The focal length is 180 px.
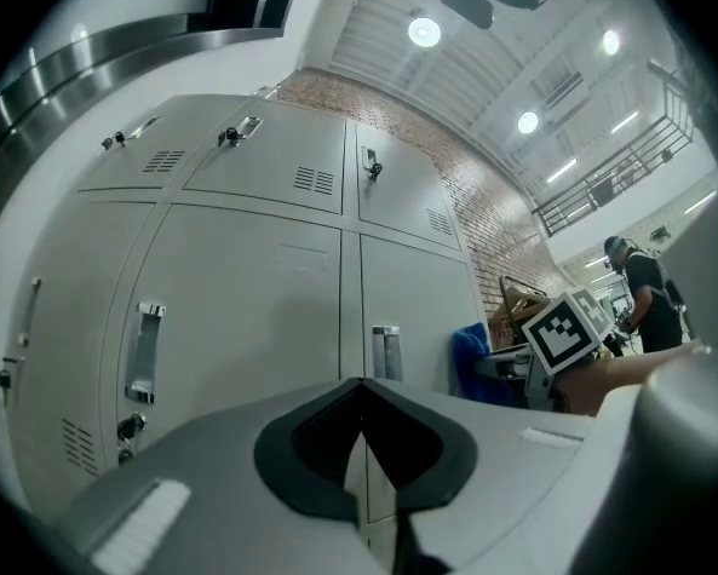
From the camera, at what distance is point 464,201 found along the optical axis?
1747mm

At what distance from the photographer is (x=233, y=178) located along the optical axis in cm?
23.6

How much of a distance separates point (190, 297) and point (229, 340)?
69 millimetres

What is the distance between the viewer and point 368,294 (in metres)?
0.253

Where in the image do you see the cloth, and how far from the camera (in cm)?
(470, 355), 25.3 cm

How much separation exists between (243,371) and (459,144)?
15.156 feet

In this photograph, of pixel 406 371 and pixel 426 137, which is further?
pixel 426 137

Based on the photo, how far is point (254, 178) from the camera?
0.252m

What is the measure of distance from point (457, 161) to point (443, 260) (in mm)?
3031

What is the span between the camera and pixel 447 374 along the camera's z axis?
0.831 feet

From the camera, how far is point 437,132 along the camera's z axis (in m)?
2.681

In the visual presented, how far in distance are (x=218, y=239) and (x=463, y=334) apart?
1.238 ft

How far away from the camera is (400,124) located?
2.046m

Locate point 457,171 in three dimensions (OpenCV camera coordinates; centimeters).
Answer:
(133.4, -160.2, 208.6)

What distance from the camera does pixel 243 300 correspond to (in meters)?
0.188

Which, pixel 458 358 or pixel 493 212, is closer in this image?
pixel 458 358

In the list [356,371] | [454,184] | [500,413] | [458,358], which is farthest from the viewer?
[454,184]

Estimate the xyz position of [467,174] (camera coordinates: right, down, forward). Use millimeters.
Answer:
(1610, -1687, 2235)
